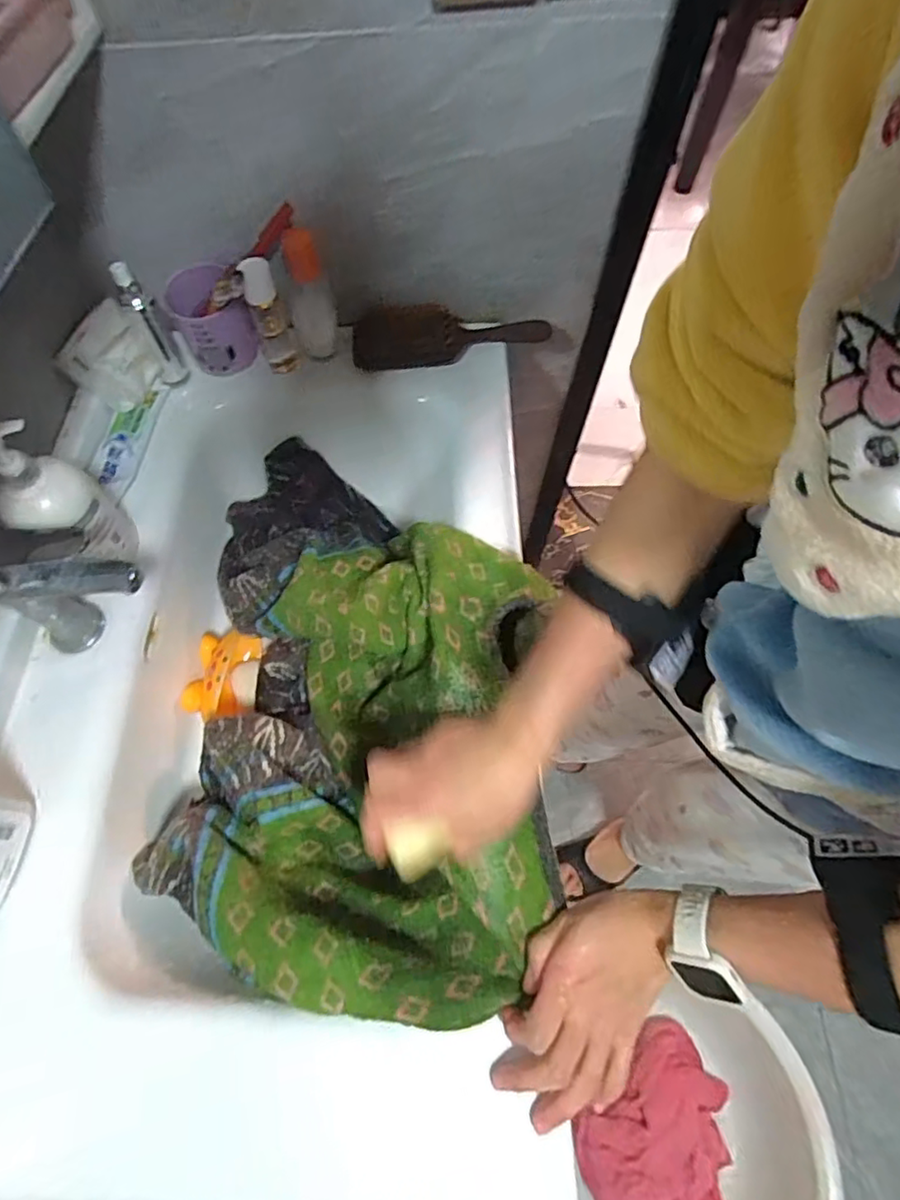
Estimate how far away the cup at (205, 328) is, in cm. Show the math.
Opposite edges: (185, 268), (238, 372)
Real size across the view: about 13.6 cm
Apparent size = sqrt((238 - 185)^2 + (372 - 268)^2) = 117 px
Focal length: about 600 px
Distance = focal length * real size / apparent size = 600 * 13.6 / 117 = 69.7 cm
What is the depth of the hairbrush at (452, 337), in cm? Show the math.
Opposite edges: (351, 339), (553, 333)
Real size across the view: about 25.1 cm
Apparent size = sqrt((553 - 351)^2 + (339 - 333)^2) = 202 px
Distance = focal length * real size / apparent size = 600 * 25.1 / 202 = 74.6 cm
